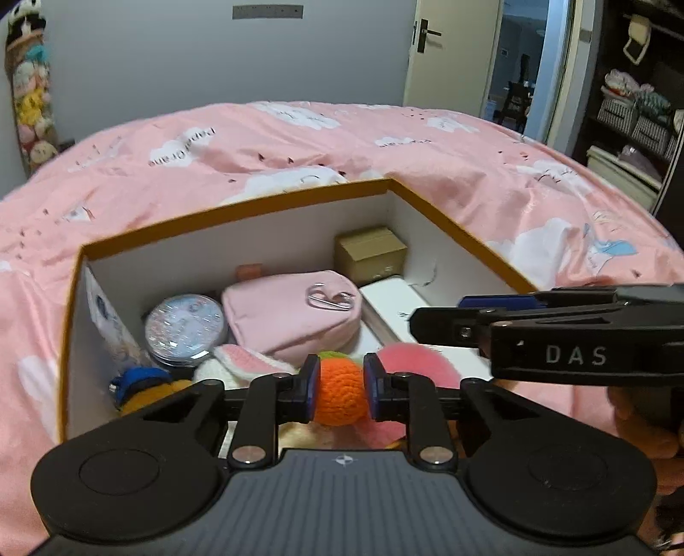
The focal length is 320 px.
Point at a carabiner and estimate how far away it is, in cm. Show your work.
Position in the image: (332, 306)
Opposite edges: (306, 293), (354, 300)
Span in pixels = sqrt((354 - 306)^2 + (300 - 293)^2) = 49 px
Real span ≈ 4.2 cm
Distance = focal length * real span / span in pixels = 320 * 4.2 / 49 = 27.4 cm
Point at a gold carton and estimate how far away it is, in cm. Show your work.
Position in the image: (370, 252)
Opposite edges: (333, 263), (407, 248)
Span in pixels = sqrt((407 - 333)^2 + (263 - 248)^2) = 76 px
Real span ≈ 7.5 cm
Distance = focal length * real span / span in pixels = 320 * 7.5 / 76 = 31.6 cm
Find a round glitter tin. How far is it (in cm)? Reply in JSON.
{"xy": [186, 329], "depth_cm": 22.1}
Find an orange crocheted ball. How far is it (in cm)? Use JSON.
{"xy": [341, 396], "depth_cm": 13.6}
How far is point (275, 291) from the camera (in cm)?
27.2
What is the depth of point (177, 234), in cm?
22.4
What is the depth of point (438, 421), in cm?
7.4
